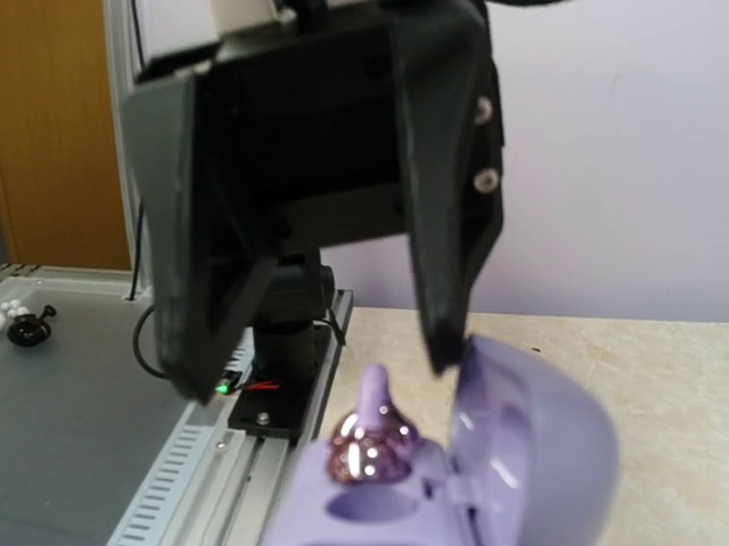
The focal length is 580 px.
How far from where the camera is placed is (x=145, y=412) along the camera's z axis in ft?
1.78

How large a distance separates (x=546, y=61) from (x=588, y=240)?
239 mm

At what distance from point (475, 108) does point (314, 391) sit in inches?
19.31

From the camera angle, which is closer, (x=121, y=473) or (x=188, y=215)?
(x=188, y=215)

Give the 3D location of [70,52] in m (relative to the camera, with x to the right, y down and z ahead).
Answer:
(-0.629, -0.480, 1.142)

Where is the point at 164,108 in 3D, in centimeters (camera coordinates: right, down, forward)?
(-4.7, -4.0, 13.4)

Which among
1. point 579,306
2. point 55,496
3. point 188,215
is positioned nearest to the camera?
point 188,215

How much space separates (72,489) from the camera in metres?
0.44

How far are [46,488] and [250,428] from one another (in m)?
0.18

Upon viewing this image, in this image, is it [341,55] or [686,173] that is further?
[686,173]

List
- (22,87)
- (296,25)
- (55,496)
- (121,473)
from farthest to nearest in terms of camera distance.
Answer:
(22,87) > (121,473) > (55,496) > (296,25)

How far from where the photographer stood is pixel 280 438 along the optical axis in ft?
1.68

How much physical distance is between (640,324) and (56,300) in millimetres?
792

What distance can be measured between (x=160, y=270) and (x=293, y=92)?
0.205 ft

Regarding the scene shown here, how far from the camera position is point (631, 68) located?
64.4cm

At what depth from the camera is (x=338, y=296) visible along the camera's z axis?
0.80 meters

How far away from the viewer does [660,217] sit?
0.71m

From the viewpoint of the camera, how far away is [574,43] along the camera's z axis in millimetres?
641

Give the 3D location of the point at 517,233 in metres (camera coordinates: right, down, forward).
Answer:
(0.207, -0.051, 0.743)

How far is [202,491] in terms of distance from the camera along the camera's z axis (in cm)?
44.6

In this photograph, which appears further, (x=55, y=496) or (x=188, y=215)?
(x=55, y=496)

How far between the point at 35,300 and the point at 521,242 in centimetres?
67.4

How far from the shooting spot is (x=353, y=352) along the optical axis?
2.151ft
